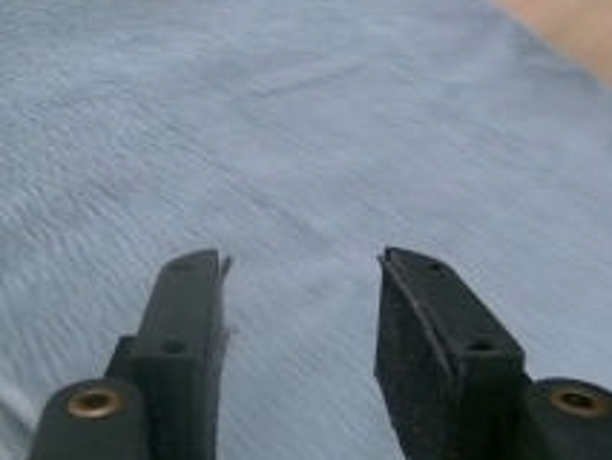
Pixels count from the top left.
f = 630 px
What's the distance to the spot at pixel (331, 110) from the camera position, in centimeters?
29
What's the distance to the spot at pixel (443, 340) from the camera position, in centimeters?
8
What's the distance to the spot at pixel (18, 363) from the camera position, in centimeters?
16
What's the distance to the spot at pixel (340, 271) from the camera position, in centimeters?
23
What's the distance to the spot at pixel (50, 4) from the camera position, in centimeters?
26
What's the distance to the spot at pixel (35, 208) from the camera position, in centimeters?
20
